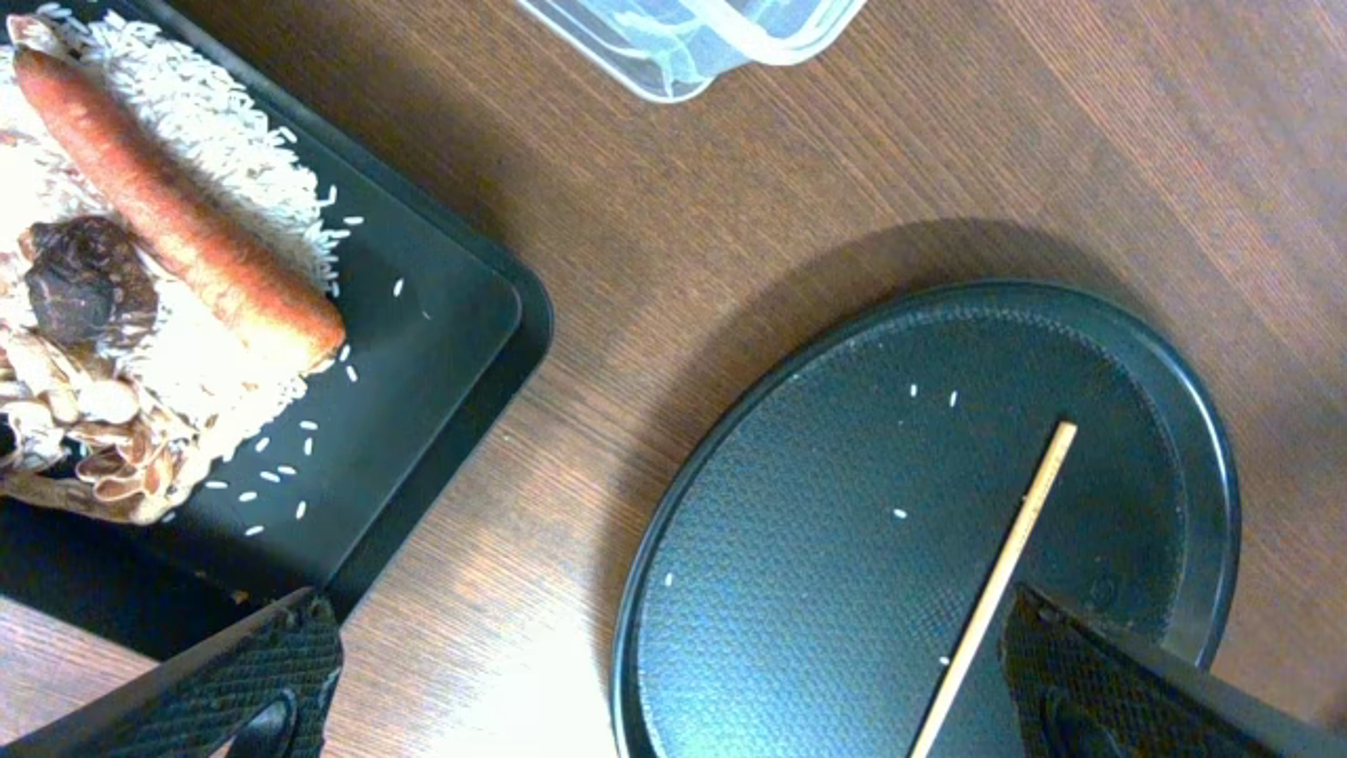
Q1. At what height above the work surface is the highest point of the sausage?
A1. 37 millimetres

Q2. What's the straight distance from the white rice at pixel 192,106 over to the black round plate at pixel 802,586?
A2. 321 millimetres

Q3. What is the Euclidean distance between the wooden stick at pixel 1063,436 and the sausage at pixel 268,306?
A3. 372 millimetres

